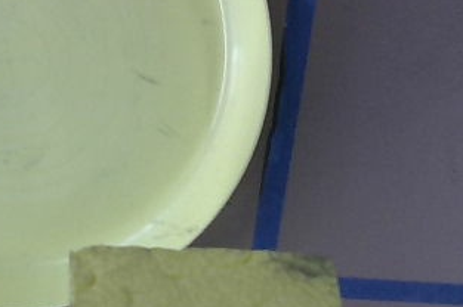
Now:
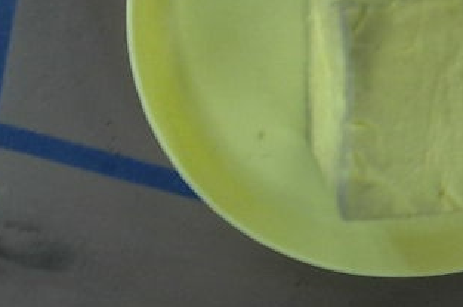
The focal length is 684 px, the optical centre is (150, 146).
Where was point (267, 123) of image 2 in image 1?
out of view
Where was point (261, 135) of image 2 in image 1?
out of view
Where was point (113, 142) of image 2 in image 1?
out of view
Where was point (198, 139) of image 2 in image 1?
out of view
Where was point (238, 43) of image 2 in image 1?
out of view
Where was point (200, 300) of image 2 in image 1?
out of view
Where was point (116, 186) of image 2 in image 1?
out of view
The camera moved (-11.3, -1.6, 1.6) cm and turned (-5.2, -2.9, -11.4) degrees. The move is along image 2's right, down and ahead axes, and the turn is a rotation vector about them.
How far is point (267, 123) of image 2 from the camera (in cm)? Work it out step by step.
In image 1: out of view, so can't triangulate
Depth by eye ≈ 24.3 cm
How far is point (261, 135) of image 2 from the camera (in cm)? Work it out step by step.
In image 1: out of view, so can't triangulate
Depth by eye ≈ 24.4 cm
